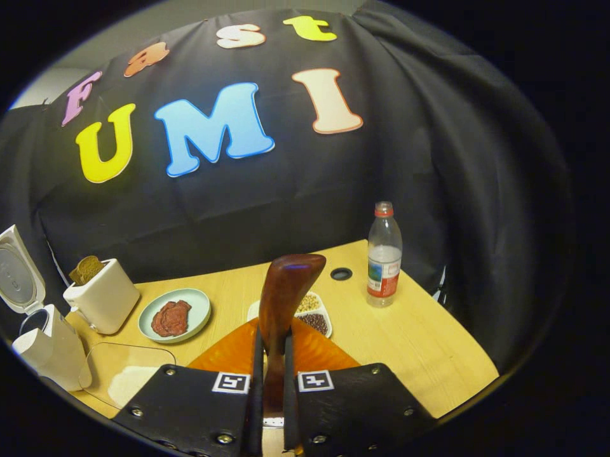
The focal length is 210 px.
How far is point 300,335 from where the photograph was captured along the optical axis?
0.110 metres

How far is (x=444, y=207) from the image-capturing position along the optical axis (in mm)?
564

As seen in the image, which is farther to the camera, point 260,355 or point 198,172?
point 198,172

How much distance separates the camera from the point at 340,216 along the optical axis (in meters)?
0.677

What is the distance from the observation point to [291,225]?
65.9 cm

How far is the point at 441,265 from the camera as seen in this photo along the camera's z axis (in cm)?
59.1

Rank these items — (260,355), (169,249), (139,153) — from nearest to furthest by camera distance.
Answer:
1. (260,355)
2. (139,153)
3. (169,249)

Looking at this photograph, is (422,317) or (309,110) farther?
(309,110)

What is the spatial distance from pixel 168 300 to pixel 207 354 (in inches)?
18.97

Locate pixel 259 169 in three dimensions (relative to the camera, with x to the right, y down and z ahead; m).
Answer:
(-0.131, -0.202, 0.573)

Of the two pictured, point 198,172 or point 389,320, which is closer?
point 389,320

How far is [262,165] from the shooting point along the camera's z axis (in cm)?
57.1

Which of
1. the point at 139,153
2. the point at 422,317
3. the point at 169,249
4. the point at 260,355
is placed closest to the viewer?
the point at 260,355

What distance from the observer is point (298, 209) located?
64.1 centimetres

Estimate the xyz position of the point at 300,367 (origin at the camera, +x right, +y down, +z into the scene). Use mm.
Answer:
(1, 76, 77)

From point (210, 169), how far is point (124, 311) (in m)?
0.545

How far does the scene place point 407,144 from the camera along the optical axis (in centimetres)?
56.0

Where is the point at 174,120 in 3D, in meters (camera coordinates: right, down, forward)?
(-0.391, -0.396, 0.456)

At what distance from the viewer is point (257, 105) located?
0.500 meters

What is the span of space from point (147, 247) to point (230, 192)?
0.410 m

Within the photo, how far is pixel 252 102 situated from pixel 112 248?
0.829 metres

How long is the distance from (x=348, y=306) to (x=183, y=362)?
1.134 feet

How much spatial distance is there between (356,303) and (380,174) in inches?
19.06
